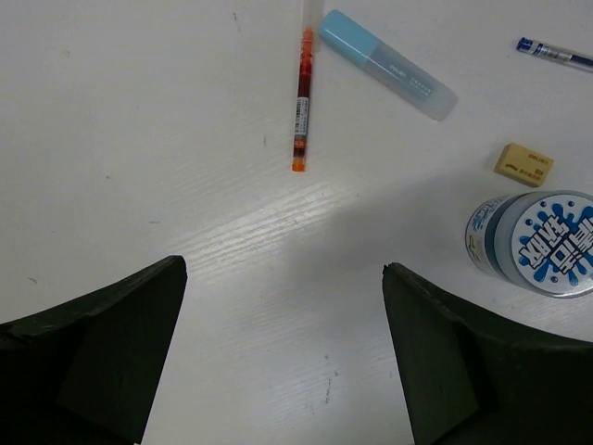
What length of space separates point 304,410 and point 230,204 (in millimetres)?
180

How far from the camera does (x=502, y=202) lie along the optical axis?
243 millimetres

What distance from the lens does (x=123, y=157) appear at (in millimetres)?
310

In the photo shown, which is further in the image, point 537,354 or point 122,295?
point 122,295

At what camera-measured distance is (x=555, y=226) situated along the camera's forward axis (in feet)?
0.691

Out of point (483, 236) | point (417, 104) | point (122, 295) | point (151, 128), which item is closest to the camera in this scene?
point (122, 295)

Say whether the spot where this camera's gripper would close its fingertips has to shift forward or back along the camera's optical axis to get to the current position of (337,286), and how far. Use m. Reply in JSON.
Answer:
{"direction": "forward", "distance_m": 0.143}

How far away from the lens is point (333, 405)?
29.5 cm

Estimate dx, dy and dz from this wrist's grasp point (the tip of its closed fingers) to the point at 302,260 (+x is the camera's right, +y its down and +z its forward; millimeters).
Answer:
(11, 11, 146)

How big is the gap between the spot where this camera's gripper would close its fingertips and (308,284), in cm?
15.0

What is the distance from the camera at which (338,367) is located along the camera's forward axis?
0.294m

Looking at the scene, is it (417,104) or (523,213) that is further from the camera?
(417,104)

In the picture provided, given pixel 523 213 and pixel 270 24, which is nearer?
pixel 523 213

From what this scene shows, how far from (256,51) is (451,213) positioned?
0.204 metres

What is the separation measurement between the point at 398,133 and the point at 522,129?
0.303 feet

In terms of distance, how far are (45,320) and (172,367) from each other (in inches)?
10.02

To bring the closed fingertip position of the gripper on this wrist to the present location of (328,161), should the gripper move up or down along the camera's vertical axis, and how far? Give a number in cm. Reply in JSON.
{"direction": "up", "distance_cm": 6.8}

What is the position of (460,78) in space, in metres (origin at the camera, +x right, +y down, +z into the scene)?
(0.127, -0.114, 0.279)

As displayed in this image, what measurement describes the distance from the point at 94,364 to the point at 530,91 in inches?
12.74

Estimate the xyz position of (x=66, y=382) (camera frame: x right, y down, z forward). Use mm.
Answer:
(-47, 32, 74)

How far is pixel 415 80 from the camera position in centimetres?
27.8

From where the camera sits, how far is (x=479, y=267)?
0.276 m

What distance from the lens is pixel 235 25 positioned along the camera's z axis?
297mm

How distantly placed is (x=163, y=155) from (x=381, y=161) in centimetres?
18.0

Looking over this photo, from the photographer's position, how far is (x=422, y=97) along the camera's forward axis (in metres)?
0.280

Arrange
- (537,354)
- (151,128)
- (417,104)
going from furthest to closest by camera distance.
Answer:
(151,128) > (417,104) > (537,354)

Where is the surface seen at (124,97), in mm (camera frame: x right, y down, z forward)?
(-147, -109, 309)
